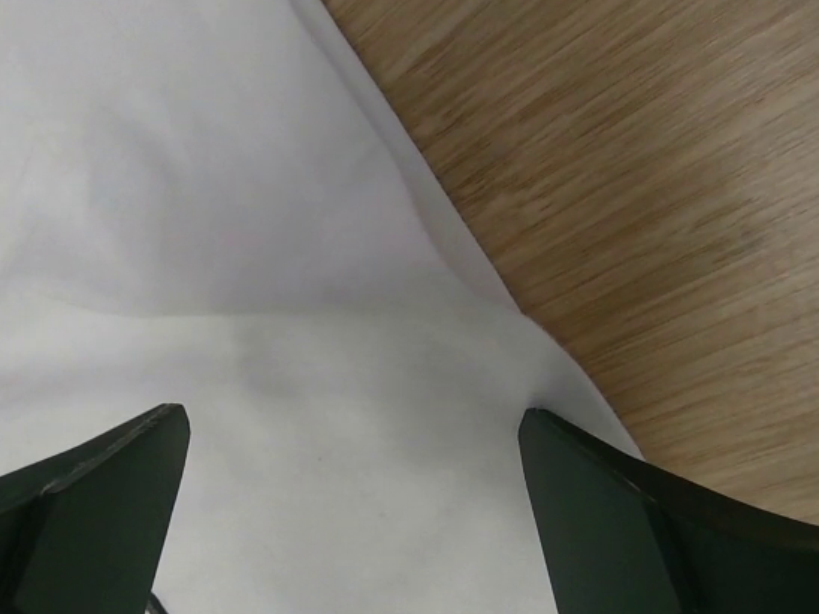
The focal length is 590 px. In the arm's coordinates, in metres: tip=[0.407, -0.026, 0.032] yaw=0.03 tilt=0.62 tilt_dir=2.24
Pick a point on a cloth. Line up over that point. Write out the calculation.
Cloth: at (160, 197)
Where the gripper would land: (379, 388)
Offset right in the picture: about -0.070 m
Offset up in the picture: about 0.049 m
Picture right, in the arm's axes = (cos(yaw), sin(yaw)) = (cos(0.03), sin(0.03)) = (1.000, 0.030)
Picture up, in the arm's axes = (-sin(yaw), cos(yaw)) = (-0.030, 1.000)
Move = offset right * picture right + offset up * picture up = -0.070 * (1.000, 0.030) + 0.049 * (-0.030, 1.000) = (-0.071, 0.047) m
Goal = tip + move = (0.407, -0.026) + (-0.071, 0.047) = (0.336, 0.021) m
Length of the move = sqrt((-0.071)^2 + 0.047^2) = 0.085 m
Already lined up (within 0.02 m)? 0.085 >= 0.02, so no
